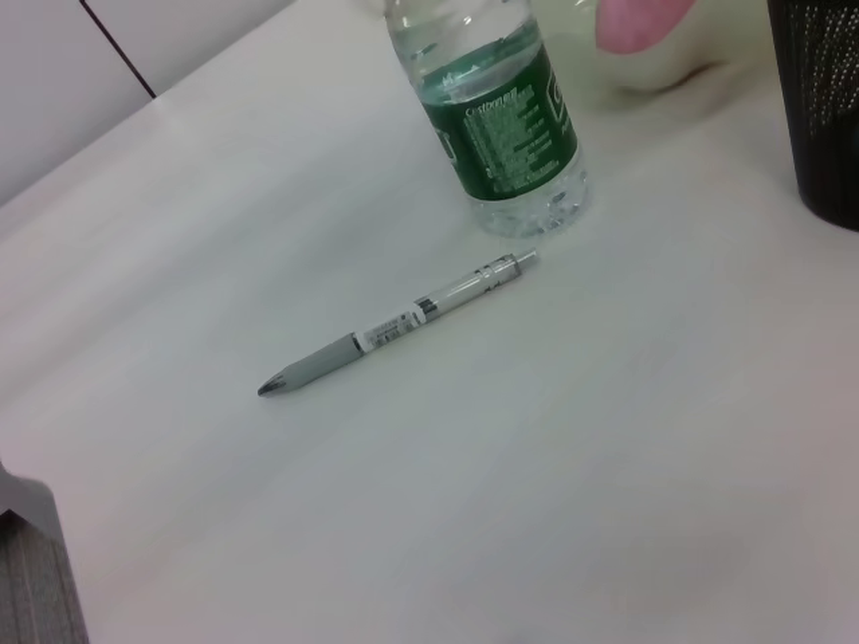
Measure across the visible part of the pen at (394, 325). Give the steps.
True size ~ 15.0 cm
Edges: (259, 395), (536, 253)
Apparent size = sqrt((536 - 259)**2 + (395 - 253)**2) = 311 px
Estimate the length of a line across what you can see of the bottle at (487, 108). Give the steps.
True size ~ 5.6 cm
Edges: (435, 127), (557, 85)
Apparent size = sqrt((557 - 435)**2 + (127 - 85)**2) = 129 px
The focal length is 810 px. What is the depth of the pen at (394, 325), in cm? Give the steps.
Depth = focal length * true size / apparent size = 810 * 15.0 / 311 = 39.1 cm
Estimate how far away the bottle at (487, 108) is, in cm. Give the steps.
Depth = focal length * true size / apparent size = 810 * 5.6 / 129 = 35.2 cm
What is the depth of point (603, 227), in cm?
38.0
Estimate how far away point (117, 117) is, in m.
0.803
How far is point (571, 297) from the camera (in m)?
0.357
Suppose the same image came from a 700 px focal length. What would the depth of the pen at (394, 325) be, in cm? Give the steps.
Depth = focal length * true size / apparent size = 700 * 15.0 / 311 = 33.8 cm
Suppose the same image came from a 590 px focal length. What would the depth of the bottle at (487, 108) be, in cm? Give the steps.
Depth = focal length * true size / apparent size = 590 * 5.6 / 129 = 25.6 cm
